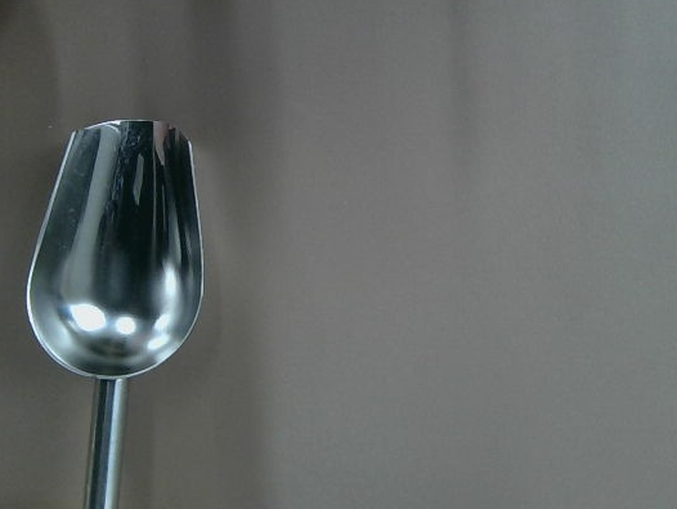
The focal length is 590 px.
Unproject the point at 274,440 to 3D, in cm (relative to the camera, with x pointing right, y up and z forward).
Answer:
(-4.0, -11.7, 37.9)

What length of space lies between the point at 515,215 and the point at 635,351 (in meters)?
0.112

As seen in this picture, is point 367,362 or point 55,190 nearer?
point 55,190

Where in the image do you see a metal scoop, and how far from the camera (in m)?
(120, 267), 0.335 m

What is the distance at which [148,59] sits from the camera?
13.93 inches

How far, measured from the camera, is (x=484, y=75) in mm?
354

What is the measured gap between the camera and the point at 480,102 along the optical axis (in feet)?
1.167

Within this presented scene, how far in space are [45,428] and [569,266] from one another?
344mm

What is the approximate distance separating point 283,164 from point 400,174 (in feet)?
0.234

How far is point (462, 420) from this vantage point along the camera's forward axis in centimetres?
37.7

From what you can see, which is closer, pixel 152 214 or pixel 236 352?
pixel 152 214

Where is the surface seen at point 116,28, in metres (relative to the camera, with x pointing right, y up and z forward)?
(-0.133, 0.136, 0.352)

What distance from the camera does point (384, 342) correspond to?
0.372 metres

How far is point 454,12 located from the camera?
35.0 cm

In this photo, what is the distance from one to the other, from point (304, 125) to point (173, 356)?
16.5 cm

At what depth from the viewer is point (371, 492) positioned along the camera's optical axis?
0.382 m

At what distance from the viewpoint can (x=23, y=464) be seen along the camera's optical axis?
15.03 inches
